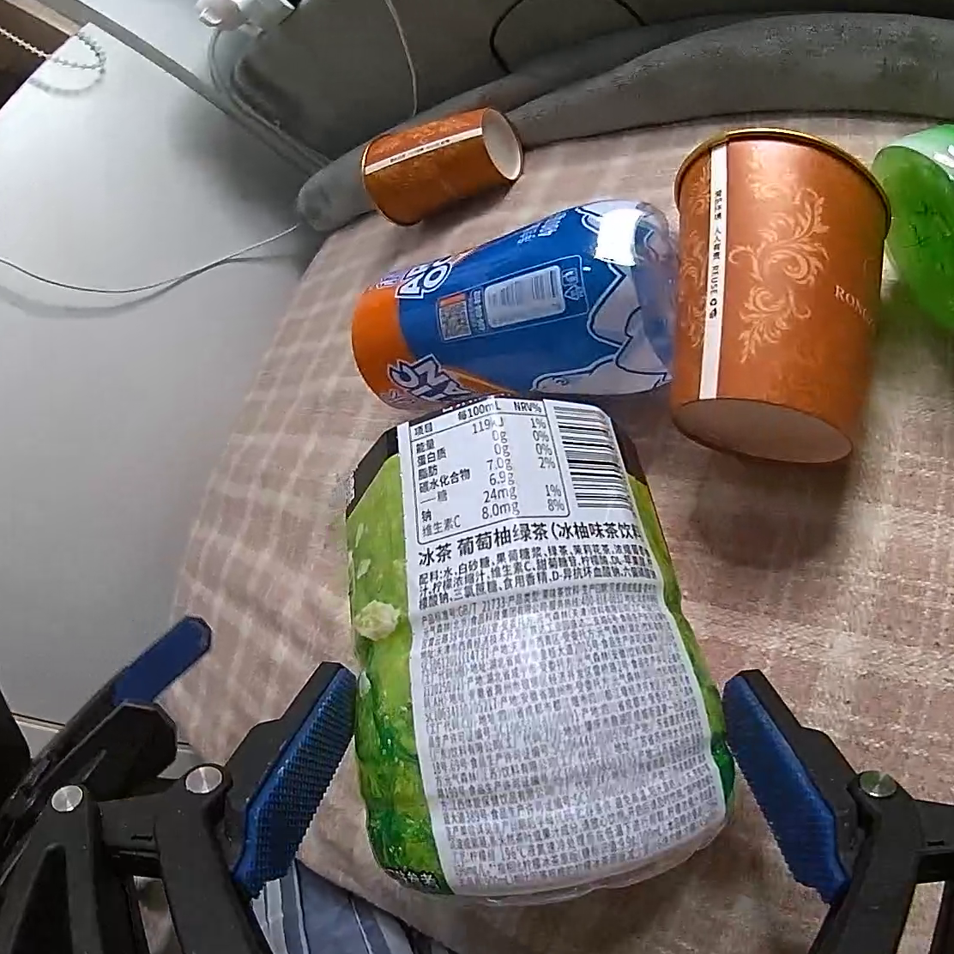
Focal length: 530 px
Toward which side of the image, left or right, must the larger cup at (777,299) move to be horizontally centred?
[A] left
[B] right
[A] left
Quick one: in the image, is the larger cup at (777,299) right of the green tea bottle or left of it?
[A] left
[B] right
[B] right
Is the green tea bottle narrow enough to be grasped by fingers that can open only to 4 centimetres?
[A] Yes
[B] No
[B] No
Given that the smaller cup at (443,166) won't move, must the larger cup at (777,299) go left or right to reach it?
[A] left
[B] right
[A] left
The green tea bottle is where the smaller cup at (443,166) needs to go. Does it have to move closer to the camera or farther from the camera?
[A] closer
[B] farther
[A] closer
